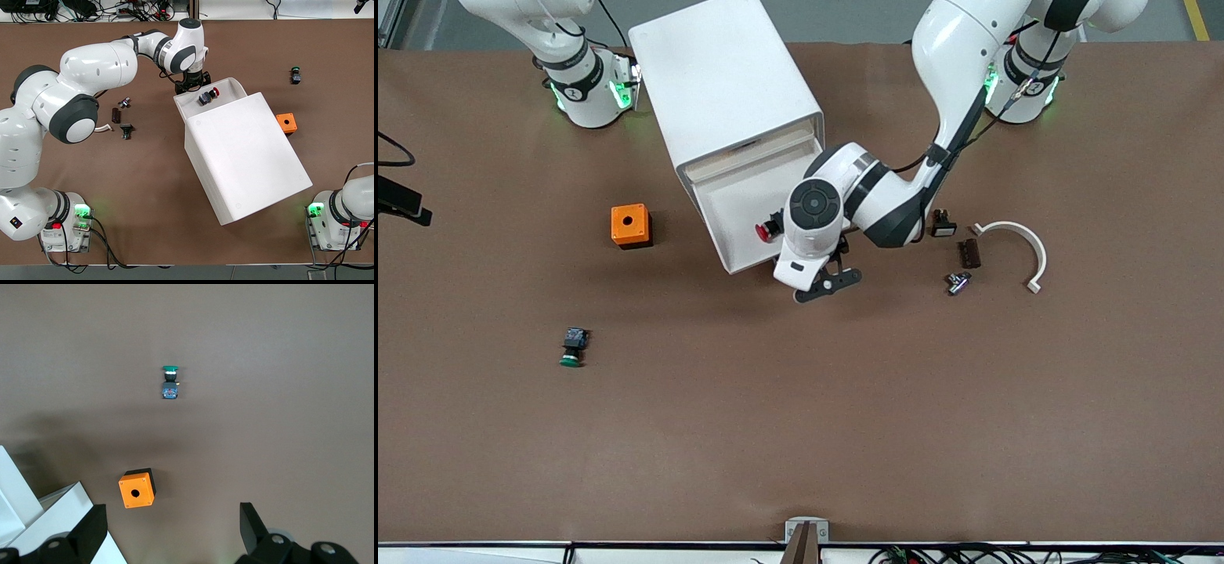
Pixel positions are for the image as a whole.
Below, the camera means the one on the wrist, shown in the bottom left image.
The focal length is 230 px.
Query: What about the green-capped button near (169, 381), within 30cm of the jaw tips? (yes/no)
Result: No.
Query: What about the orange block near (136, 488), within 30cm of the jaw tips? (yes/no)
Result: No.
